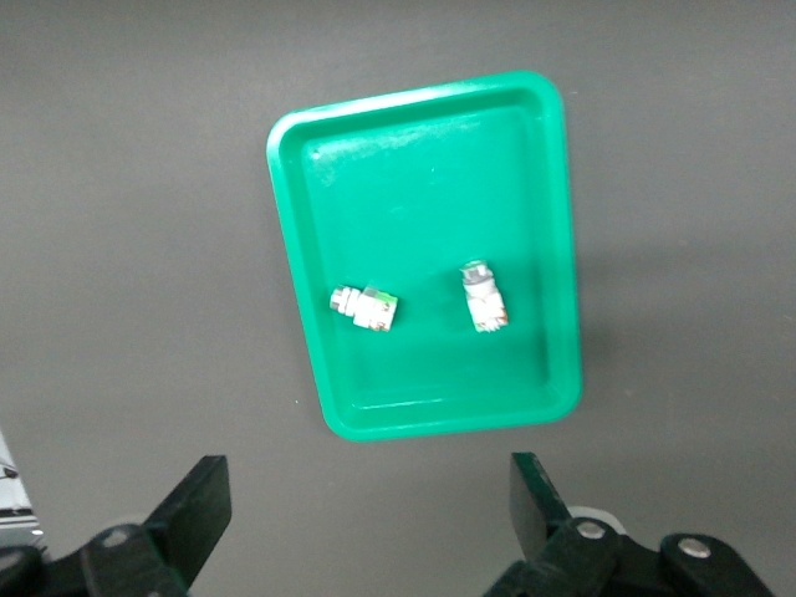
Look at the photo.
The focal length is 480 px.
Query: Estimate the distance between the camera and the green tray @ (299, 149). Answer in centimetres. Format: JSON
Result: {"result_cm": 46.0}
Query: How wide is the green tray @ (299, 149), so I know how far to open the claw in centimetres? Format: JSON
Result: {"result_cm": 26.7}
